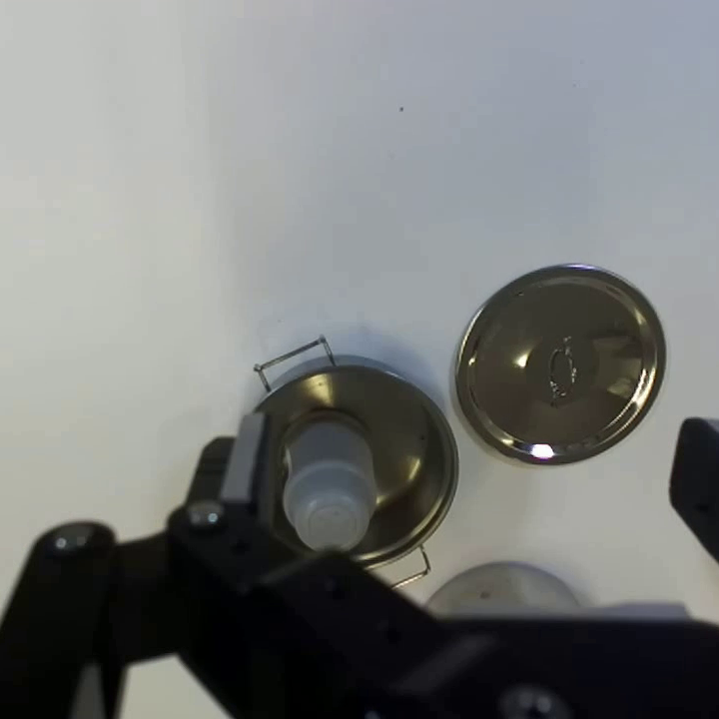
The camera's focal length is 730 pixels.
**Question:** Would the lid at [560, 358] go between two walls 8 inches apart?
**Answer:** yes

